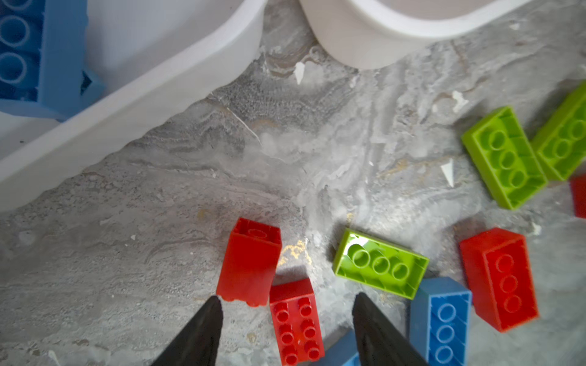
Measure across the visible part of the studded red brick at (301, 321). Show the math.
Physical size: about 3.1 cm
Opposite edges: (274, 327), (318, 318)
Size in pixels = sqrt((318 - 274)^2 + (327 - 318)^2) = 45 px
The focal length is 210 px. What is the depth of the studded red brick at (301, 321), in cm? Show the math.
Distance from the camera = focal length * physical size / size in pixels = 210 * 3.1 / 45 = 14.5 cm
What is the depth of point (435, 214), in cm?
15.9
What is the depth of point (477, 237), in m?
0.16
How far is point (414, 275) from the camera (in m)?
0.15
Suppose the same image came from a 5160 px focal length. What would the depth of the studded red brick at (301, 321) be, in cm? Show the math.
Distance from the camera = focal length * physical size / size in pixels = 5160 * 3.1 / 45 = 355.5 cm
